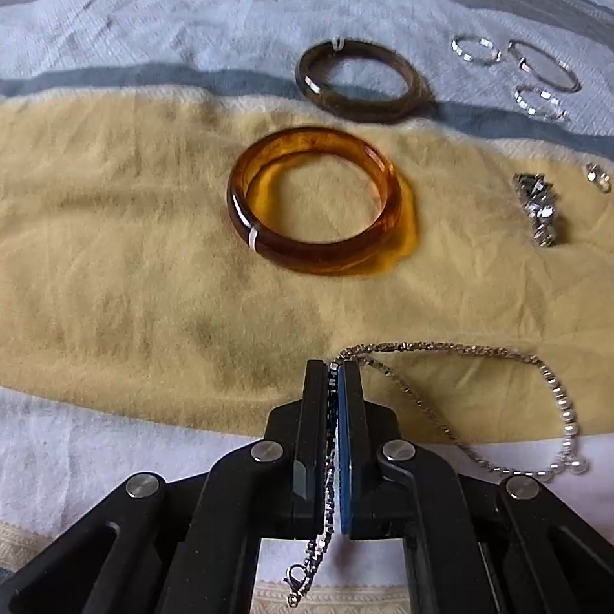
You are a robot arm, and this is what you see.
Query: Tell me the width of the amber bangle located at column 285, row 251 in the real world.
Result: Approx. 0.072 m
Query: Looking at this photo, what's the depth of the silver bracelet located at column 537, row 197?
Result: Approx. 0.187 m
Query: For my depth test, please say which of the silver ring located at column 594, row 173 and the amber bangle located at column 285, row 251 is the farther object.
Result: The silver ring
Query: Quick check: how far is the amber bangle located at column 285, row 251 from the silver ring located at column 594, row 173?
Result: Approx. 0.195 m
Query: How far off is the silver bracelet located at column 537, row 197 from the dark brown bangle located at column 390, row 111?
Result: Approx. 0.091 m
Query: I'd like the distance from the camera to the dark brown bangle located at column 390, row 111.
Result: Approx. 0.203 m
